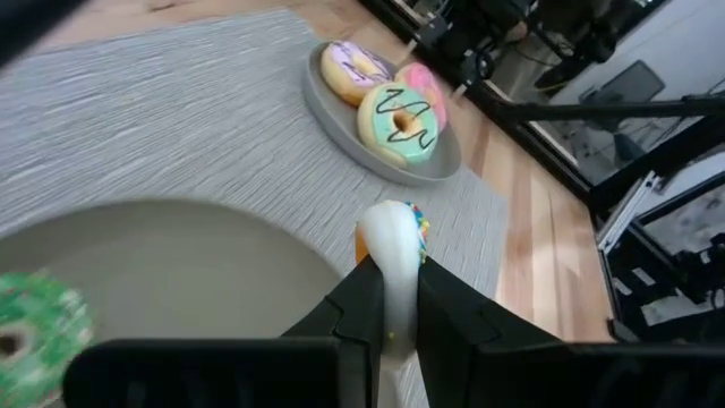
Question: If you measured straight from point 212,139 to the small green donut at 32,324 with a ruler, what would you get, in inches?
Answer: about 6.0 inches

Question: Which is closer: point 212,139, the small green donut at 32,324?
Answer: the small green donut at 32,324

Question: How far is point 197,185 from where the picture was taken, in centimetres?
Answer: about 22.7 centimetres

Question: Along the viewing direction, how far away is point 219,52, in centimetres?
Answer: about 31.2 centimetres

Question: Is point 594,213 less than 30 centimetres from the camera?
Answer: no

